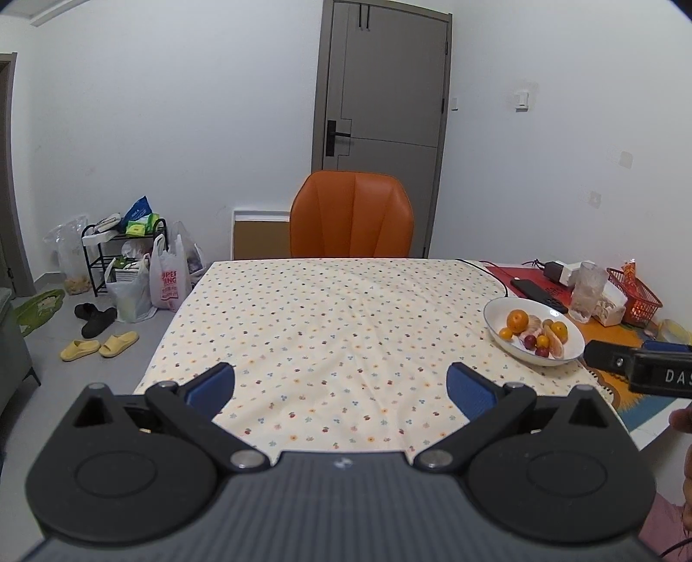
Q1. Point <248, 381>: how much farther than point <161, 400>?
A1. 32.8 centimeters

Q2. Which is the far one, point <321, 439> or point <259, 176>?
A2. point <259, 176>

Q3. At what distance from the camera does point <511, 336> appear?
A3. 50.2 centimeters

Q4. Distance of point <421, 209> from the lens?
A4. 222.6 centimeters

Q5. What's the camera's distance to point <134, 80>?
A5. 147.3 centimeters

